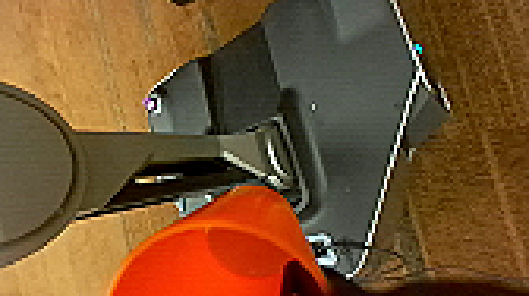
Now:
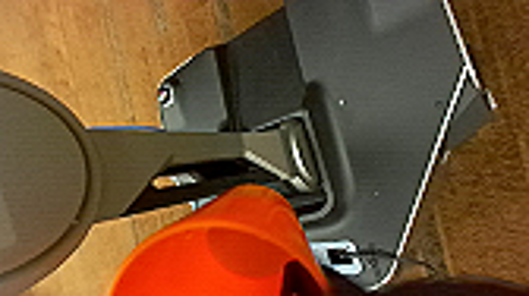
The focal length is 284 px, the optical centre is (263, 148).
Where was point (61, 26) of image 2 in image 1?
[54, 41]
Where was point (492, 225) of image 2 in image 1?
[463, 218]
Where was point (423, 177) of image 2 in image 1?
[385, 174]
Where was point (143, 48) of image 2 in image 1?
[133, 61]
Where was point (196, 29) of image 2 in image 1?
[184, 42]
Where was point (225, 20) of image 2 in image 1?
[211, 33]
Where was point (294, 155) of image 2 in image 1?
[269, 155]
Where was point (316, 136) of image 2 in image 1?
[291, 138]
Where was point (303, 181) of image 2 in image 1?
[279, 178]
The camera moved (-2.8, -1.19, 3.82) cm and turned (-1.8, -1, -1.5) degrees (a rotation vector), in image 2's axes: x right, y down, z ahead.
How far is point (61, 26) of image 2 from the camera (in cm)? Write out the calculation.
Match in image 1: (54, 41)
Lens distortion: small
With the camera's turn undone = (54, 41) rotated by (1.8, 1, 1.5) degrees = (62, 27)
Shift in x = 62 − 61 = 1 px, too small to triangulate
Depth by eye ≈ 154.8 cm
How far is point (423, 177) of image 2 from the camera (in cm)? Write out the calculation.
Match in image 1: (385, 174)
Lens distortion: small
With the camera's turn undone = (385, 174) rotated by (1.8, 1, 1.5) degrees = (390, 168)
Shift in x = 390 − 423 = -33 px
Pixels from centre = 390 − 263 = 127 px
Depth = (focal length × move right − pixels from centre × move ahead) / shift = (284 × (-2.8) − 127 × 3.82) / (-33) = (-795.2 − 485.14) / (-33) = -1280.34 / (-33) = 38.8 cm
